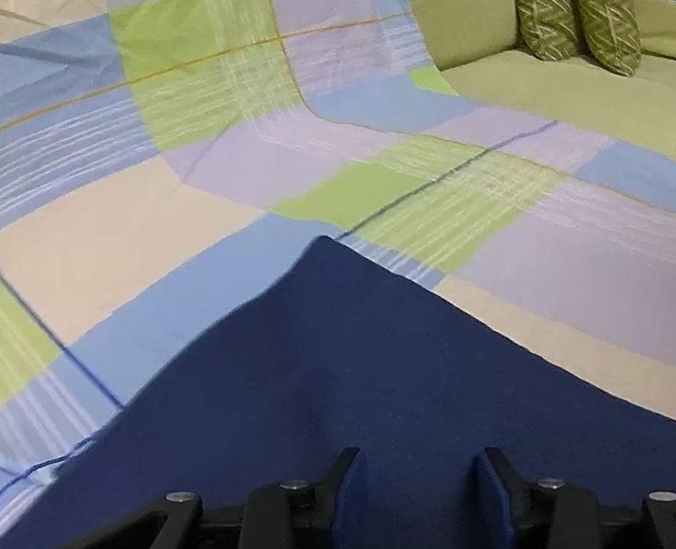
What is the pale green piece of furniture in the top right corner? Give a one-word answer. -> Sofa
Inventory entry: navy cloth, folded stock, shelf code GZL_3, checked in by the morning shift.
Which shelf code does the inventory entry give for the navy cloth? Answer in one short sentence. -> The shelf code given for the navy cloth is GZL_3.
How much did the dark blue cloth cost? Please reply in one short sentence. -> I can't tell the price of the dark blue cloth from this photo.
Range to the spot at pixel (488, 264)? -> Roughly 28.9cm from the viewpoint.
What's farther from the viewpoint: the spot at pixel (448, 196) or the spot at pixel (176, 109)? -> The more distant is the spot at pixel (176, 109).
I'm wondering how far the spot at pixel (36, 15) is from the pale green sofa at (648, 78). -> Roughly 97.9cm in a straight line.
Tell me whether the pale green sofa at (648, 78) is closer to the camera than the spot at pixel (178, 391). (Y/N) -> N.
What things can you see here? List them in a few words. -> Navy cloth, checked fabric, sofa, cushions, gripper jaws.
